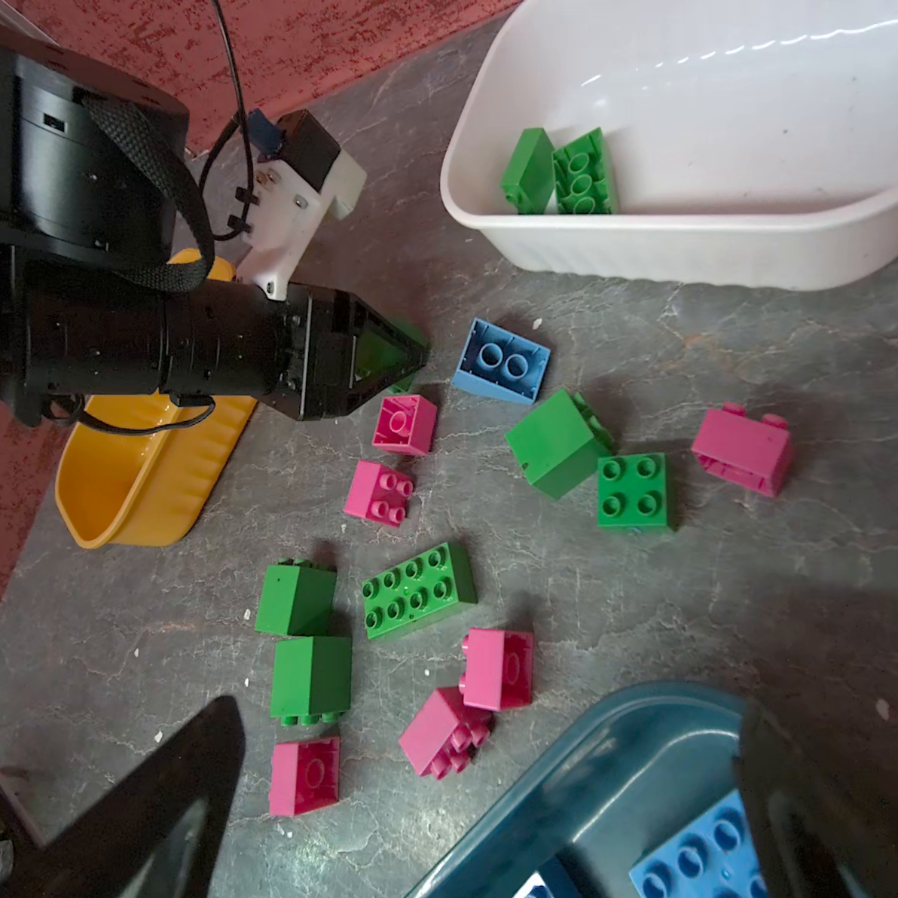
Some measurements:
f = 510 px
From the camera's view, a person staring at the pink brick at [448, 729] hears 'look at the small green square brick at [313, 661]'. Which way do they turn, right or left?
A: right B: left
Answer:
B
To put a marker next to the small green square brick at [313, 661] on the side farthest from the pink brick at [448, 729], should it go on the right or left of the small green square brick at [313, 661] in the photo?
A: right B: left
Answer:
B
